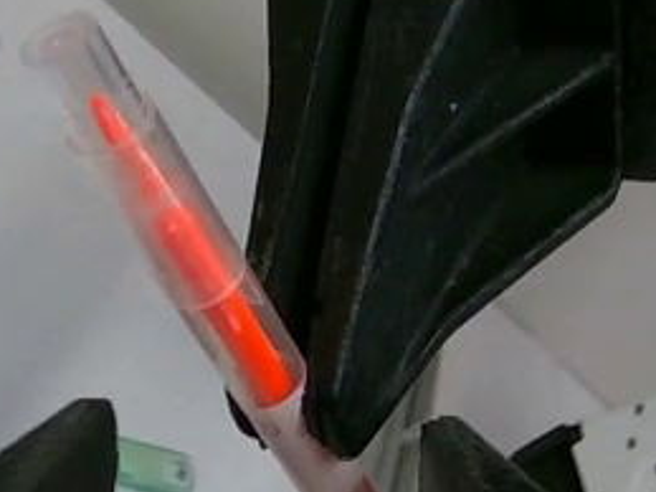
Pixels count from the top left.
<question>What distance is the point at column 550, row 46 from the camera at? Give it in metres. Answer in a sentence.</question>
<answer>The point at column 550, row 46 sits 0.160 m from the camera.</answer>
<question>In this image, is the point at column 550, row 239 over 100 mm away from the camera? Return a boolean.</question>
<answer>true</answer>
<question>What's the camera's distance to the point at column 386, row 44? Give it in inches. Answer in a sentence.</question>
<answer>From the viewpoint of this photo, the point at column 386, row 44 is 5.2 in away.</answer>
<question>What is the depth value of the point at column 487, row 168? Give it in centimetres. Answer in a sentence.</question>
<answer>In this image, the depth of the point at column 487, row 168 is roughly 15.4 cm.</answer>
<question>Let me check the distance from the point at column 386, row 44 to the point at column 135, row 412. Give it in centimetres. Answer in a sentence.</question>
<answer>Measured in 3D, the distance from the point at column 386, row 44 to the point at column 135, row 412 is 44.8 cm.</answer>
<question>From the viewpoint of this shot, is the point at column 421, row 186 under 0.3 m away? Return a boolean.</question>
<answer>true</answer>
